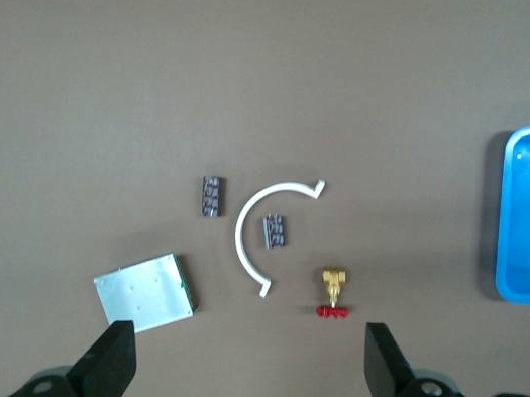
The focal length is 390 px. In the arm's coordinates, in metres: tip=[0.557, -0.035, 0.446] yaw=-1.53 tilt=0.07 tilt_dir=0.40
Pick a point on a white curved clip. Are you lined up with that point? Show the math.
White curved clip: pixel (304, 189)
Going straight down, the gripper lands at: (276, 231)
Error right in the image ≈ 0.045 m
Error up in the image ≈ 0.062 m
Image right, in the arm's axes = (cos(yaw), sin(yaw)) = (cos(-1.53), sin(-1.53)) = (0.041, -0.999)
Image up, in the arm's axes = (-sin(yaw), cos(yaw)) = (0.999, 0.041)
Move = error right × image right + error up × image up = 0.045 × (0.041, -0.999) + 0.062 × (0.999, 0.041) = (0.064, -0.042) m
Goal = tip + move = (0.557, -0.035) + (0.064, -0.042) = (0.621, -0.077) m
Distance to move = √(0.064² + (-0.042)²) = 0.077 m
Lined up (within 0.02 m)? 0.077 ≥ 0.02, so no
